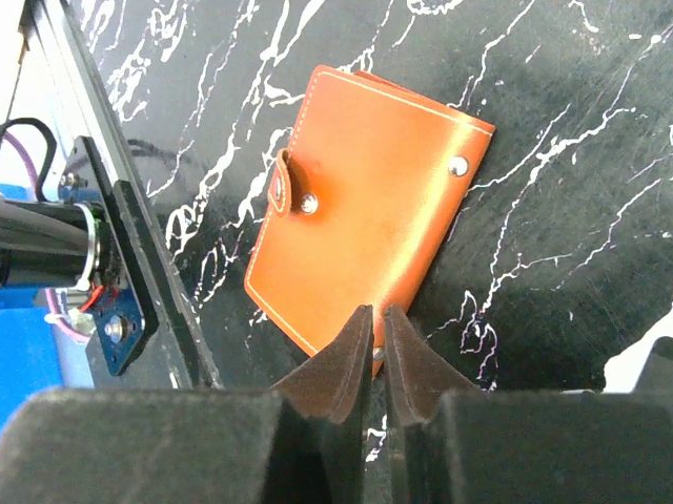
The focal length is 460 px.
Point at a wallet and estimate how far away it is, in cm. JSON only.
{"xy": [380, 158], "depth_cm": 15.8}
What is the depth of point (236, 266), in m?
0.240
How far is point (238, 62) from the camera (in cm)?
24.4
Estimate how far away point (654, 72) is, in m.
0.122
